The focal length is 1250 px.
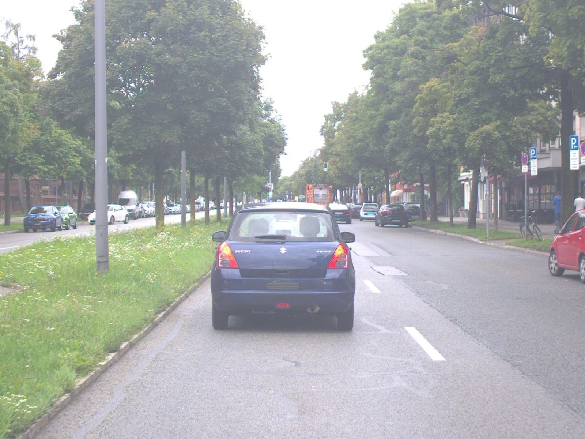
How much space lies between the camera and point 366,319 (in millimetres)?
16262

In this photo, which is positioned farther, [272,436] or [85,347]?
[85,347]

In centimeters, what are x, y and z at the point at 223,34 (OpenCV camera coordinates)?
(-209, -552, 3767)

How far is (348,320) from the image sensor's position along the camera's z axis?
13905 mm

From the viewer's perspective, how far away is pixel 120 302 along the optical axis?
14.5 m

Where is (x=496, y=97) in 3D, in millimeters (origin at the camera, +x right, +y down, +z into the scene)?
(6002, -3572, 36756)

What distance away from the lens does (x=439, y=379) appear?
423 inches

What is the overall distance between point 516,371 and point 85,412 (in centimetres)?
427

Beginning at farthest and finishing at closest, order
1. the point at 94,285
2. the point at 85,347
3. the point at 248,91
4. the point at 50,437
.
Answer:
the point at 248,91 → the point at 94,285 → the point at 85,347 → the point at 50,437

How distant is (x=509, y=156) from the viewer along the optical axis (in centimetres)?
5094

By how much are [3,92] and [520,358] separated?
5055cm

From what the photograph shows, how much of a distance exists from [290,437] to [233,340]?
574 centimetres

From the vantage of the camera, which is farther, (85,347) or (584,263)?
(584,263)

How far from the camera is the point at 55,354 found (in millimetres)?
9838

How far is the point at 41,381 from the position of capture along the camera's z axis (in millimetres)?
8725

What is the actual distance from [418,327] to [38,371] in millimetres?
7409

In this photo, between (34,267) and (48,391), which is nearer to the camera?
(48,391)

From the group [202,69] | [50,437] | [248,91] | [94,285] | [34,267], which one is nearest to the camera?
[50,437]

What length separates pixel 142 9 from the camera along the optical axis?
3836 centimetres

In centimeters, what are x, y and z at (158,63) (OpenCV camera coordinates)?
(-397, -460, 3717)

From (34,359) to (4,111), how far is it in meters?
51.1

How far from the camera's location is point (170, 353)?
12.4m

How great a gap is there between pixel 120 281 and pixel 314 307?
405 centimetres
